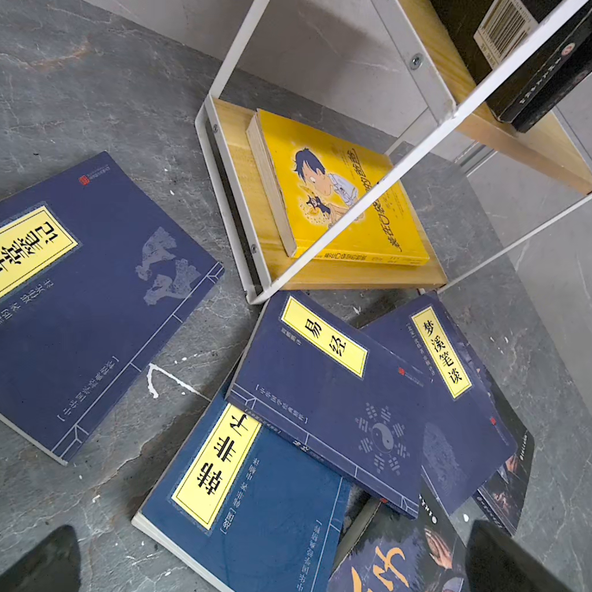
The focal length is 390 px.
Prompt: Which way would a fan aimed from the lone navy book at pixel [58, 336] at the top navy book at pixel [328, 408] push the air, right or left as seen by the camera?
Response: right

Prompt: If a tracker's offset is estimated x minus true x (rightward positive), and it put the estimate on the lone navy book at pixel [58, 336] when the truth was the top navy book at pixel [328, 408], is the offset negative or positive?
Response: negative

